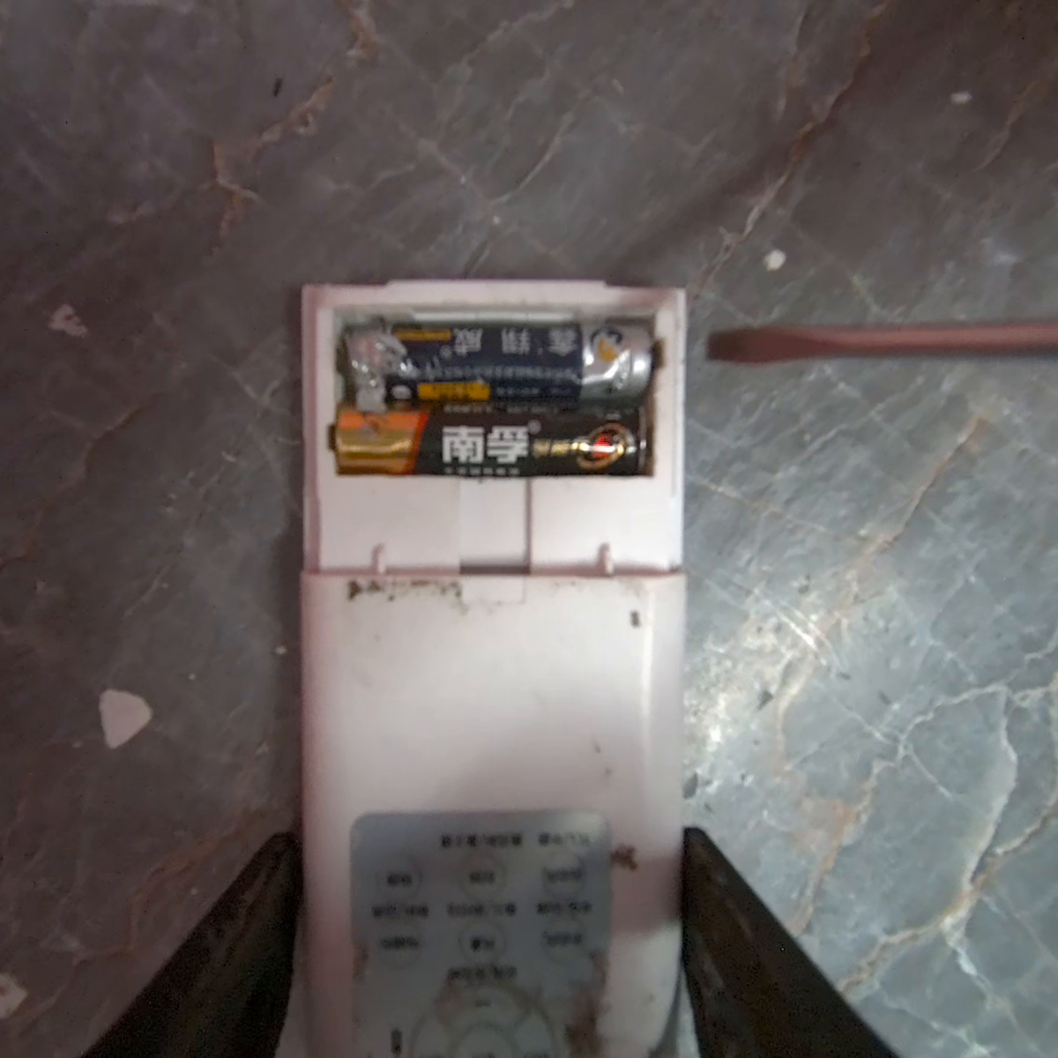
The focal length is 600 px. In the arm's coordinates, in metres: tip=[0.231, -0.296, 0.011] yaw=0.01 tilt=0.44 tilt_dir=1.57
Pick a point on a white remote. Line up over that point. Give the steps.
White remote: pixel (490, 698)
Where the gripper would land: (481, 869)
Error right in the picture ~ 0.001 m
Error up in the picture ~ 0.029 m
Picture right, in the arm's axes = (cos(yaw), sin(yaw)) = (cos(0.01), sin(0.01)) = (1.000, 0.010)
Picture up, in the arm's axes = (-sin(yaw), cos(yaw)) = (-0.010, 1.000)
Move = error right * picture right + error up * picture up = 0.001 * (1.000, 0.010) + 0.029 * (-0.010, 1.000) = (0.001, 0.029) m
Goal = tip + move = (0.231, -0.296) + (0.001, 0.029) = (0.232, -0.267) m
Length of the move = sqrt(0.001**2 + 0.029**2) = 0.029 m
Lined up already (within 0.02 m)? 0.029 >= 0.02, so no
